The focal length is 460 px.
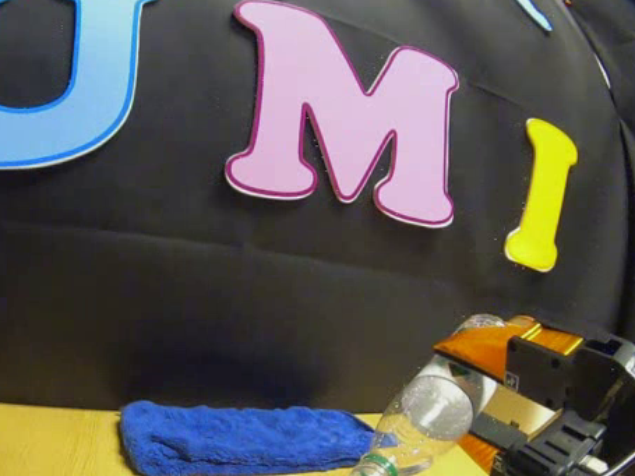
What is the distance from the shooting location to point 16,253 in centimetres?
42.5

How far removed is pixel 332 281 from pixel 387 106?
290 mm

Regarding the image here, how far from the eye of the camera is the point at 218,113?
521 millimetres

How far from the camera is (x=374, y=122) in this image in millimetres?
611

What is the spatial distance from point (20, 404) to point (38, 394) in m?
0.036

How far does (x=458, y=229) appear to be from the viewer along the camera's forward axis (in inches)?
27.01

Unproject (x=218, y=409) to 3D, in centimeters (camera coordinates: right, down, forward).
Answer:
(-12.5, 26.4, 55.8)

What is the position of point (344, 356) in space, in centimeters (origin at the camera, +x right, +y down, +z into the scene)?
(4.4, 18.4, 62.7)

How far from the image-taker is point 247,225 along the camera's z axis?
548mm

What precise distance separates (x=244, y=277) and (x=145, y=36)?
0.359 m

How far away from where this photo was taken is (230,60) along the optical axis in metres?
0.523

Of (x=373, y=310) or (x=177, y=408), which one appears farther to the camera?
(x=373, y=310)

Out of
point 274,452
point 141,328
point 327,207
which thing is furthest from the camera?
point 327,207

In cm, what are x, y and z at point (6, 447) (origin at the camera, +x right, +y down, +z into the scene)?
(-32.5, 25.8, 34.5)

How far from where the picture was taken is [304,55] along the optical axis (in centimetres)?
56.2

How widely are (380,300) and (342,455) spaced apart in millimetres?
245

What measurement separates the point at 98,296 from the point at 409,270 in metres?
0.434

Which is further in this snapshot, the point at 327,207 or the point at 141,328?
the point at 327,207

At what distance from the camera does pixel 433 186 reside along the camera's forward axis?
2.154 ft

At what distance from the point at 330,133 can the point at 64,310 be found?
1.401 ft

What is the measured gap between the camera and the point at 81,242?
0.459m

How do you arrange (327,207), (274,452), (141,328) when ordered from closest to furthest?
(274,452) < (141,328) < (327,207)

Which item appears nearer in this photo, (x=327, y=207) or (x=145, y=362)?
(x=145, y=362)
